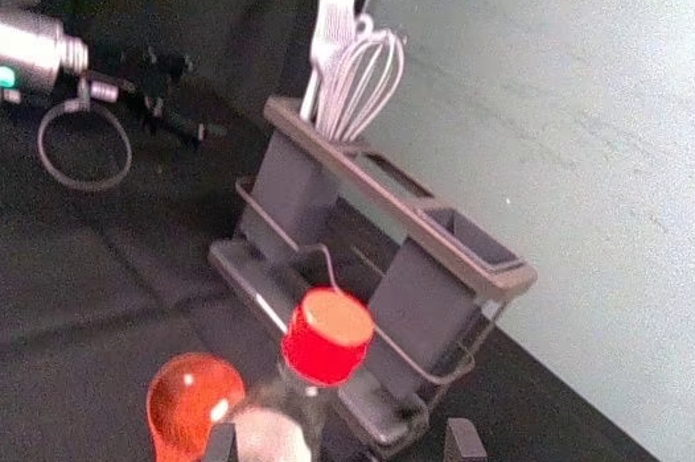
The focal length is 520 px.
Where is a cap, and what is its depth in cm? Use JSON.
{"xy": [330, 328], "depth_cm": 18.7}
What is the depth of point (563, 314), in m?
0.822
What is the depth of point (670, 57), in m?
0.680
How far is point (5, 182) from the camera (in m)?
0.463
